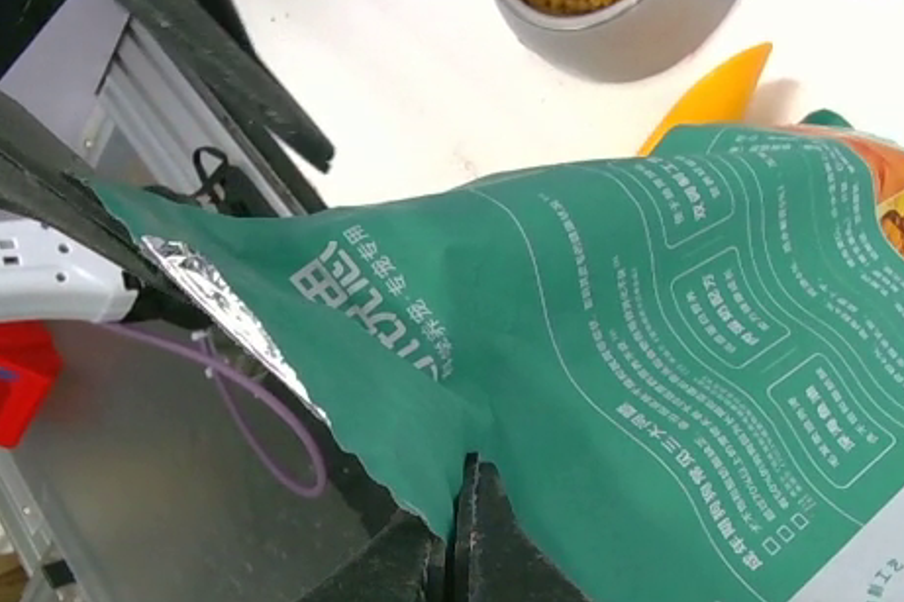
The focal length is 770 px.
the bowl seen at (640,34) offset from the fingertips along pointing direction - 32.8cm
the bag seen at (761,367) fingertip range - 9.2cm
sideways move to the bowl - right by 8.7cm
